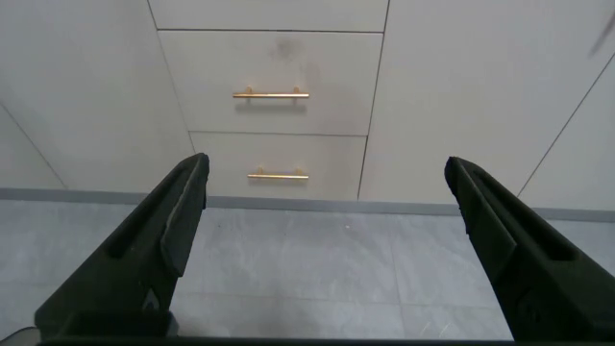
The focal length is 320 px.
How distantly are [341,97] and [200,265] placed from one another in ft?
1.850

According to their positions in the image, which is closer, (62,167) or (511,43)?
(511,43)

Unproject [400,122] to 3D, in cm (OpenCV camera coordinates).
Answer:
(21.3, -10.9, 70.9)

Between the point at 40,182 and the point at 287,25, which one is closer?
the point at 287,25

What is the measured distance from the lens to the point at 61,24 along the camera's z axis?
57.5 cm

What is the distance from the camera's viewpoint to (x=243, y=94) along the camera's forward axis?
654 millimetres

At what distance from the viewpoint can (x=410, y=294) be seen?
0.775m

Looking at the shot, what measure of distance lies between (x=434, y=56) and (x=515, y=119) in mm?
269

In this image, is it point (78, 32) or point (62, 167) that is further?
point (62, 167)

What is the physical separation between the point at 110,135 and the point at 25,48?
231mm

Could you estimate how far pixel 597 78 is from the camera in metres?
0.620

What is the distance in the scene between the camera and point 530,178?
0.841 m

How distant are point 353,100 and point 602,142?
0.605 meters

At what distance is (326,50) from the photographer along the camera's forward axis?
1.960ft

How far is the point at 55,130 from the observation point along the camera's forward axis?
769 millimetres

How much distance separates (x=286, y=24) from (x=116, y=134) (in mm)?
504

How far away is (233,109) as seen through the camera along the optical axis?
0.696 metres

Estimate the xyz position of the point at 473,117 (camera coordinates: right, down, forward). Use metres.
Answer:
(0.378, -0.119, 0.705)

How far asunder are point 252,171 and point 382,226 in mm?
400

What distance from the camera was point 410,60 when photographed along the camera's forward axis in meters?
0.609

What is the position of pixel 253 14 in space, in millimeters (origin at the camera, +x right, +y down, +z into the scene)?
(-92, -275, 554)
